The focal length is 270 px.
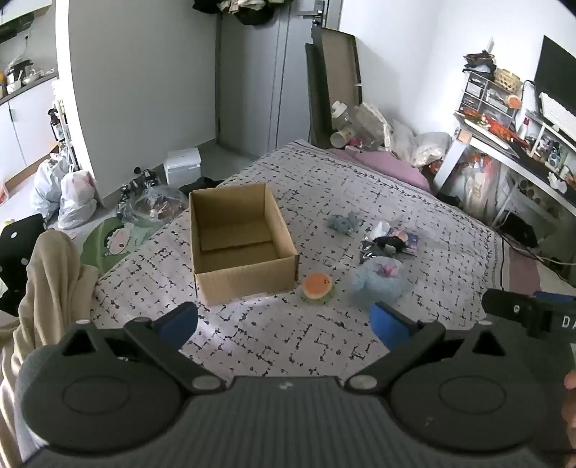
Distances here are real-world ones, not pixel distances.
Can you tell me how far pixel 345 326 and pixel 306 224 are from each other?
0.838 feet

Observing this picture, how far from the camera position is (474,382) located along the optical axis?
0.048 metres

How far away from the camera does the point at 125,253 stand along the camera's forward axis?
1032 mm

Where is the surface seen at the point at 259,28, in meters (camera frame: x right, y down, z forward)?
(-0.140, -1.151, 1.118)

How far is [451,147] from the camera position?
649 millimetres

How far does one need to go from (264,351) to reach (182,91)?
4.938 ft

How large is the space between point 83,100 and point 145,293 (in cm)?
107.8

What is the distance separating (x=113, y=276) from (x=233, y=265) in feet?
0.774

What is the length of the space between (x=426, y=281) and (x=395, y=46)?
1.015 meters

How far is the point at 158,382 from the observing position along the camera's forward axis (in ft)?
0.179

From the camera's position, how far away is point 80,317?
34.2 cm

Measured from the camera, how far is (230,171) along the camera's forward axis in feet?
5.179

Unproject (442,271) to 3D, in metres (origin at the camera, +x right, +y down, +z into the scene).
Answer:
(0.332, 0.065, 0.495)

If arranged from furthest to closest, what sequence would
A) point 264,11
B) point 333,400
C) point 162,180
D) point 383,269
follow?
point 162,180 > point 264,11 > point 383,269 > point 333,400

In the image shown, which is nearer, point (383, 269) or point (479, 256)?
point (383, 269)

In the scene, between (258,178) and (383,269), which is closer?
(383,269)

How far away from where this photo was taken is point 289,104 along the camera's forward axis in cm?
133.6

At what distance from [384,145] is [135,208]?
3.605ft

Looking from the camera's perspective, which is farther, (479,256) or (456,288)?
(479,256)

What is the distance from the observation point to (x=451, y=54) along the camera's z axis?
2.414 ft

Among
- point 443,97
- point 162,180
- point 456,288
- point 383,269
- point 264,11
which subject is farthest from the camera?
point 162,180

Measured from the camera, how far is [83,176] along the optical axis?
1.061m

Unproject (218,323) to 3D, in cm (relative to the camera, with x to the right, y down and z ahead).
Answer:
(-10.7, 13.3, 40.7)
